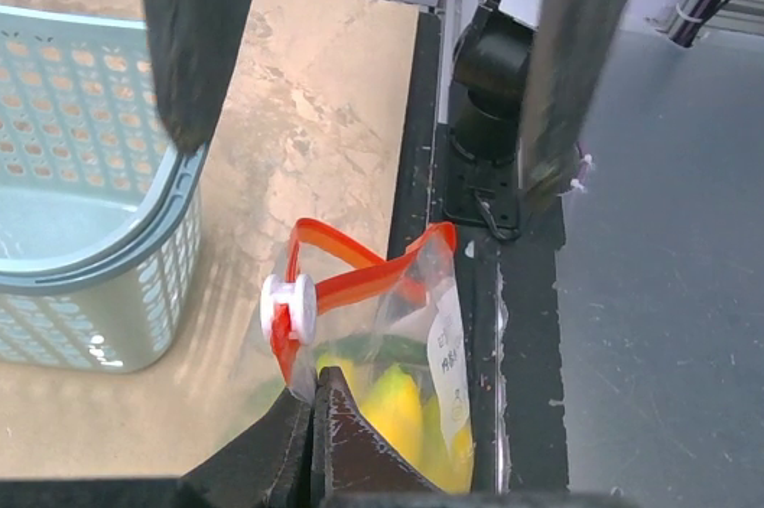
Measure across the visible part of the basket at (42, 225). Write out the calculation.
Physical size ~ 22.3 cm
Edges: (12, 359), (51, 13)
Apparent size = sqrt((51 - 12)**2 + (359 - 13)**2) = 348 px
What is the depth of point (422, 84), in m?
0.614
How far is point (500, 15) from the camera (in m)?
0.421
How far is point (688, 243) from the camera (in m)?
0.514
